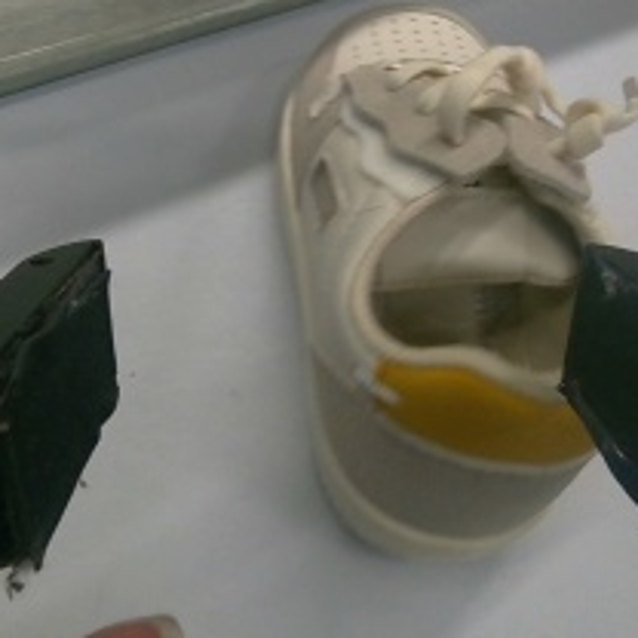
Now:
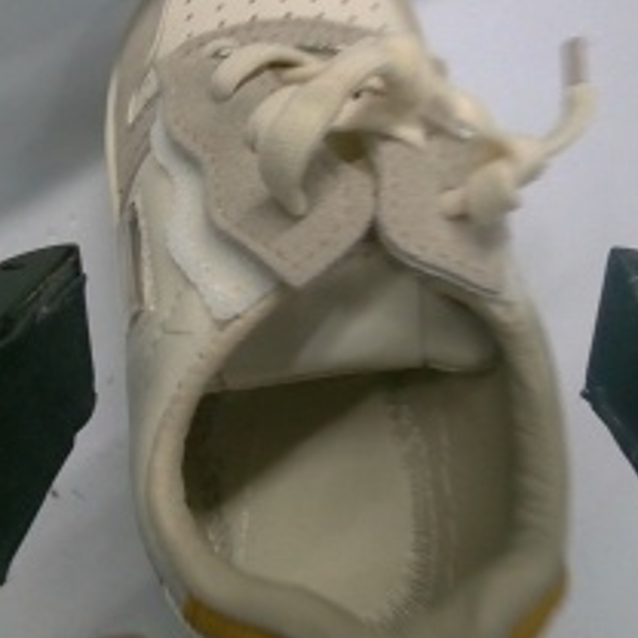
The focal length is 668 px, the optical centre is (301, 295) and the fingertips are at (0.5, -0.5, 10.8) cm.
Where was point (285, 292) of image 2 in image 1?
[450, 186]
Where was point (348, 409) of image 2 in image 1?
[458, 326]
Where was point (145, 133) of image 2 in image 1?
[332, 116]
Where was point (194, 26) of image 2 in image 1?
[361, 61]
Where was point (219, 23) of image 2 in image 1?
[379, 60]
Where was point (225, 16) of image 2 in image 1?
[384, 57]
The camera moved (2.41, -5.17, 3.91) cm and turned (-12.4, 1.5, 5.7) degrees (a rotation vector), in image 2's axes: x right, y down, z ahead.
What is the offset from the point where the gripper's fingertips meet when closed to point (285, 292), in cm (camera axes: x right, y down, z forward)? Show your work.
In image 1: (450, 186)
Lens distortion: small
With the camera's turn undone = (450, 186) rotated by (12.4, -1.5, -5.7) degrees = (421, 16)
Disparity in y = 16 - 292 = -276 px
Pixels from centre = 16 - 295 = -279 px
Depth = (focal length * move down - pixels from centre * move ahead) / disparity = (668 * (-5.17) - (-279) * 3.91) / (-276) = (-3453.56 - (-1090.89)) / (-276) = -2362.67 / (-276) = 8.6 cm
Right of the camera = (x - centre x) * depth / focal length = (285 - 301) * 8.6 / 668 = -0.2 cm
Down from the camera = (y - centre y) * depth / focal length = (292 - 295) * 8.6 / 668 = 0.0 cm
From the fingertips = (right, down, depth) - fingertips = (-0.2, 0.0, 8.6) - (0.5, -0.5, 10.8) = (-0.7, 0.5, -2.2) cm
Is that point where the fingertips would close? yes
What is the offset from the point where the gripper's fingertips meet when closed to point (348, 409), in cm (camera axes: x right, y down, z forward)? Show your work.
In image 1: (458, 326)
Lens distortion: small
With the camera's turn undone = (458, 326) rotated by (12.4, -1.5, -5.7) degrees = (437, 166)
Disparity in y = 166 - 409 = -243 px
Pixels from centre = 166 - 295 = -129 px
Depth = (focal length * move down - pixels from centre * move ahead) / disparity = (668 * (-5.17) - (-129) * 3.91) / (-243) = (-3453.56 - (-504.39)) / (-243) = -2949.17 / (-243) = 12.1 cm
Right of the camera = (x - centre x) * depth / focal length = (348 - 301) * 12.1 / 668 = 0.9 cm
Down from the camera = (y - centre y) * depth / focal length = (409 - 295) * 12.1 / 668 = 2.1 cm
From the fingertips = (right, down, depth) - fingertips = (0.9, 2.1, 12.1) - (0.5, -0.5, 10.8) = (0.4, 2.6, 1.3) cm
Is that point where the fingertips would close? no
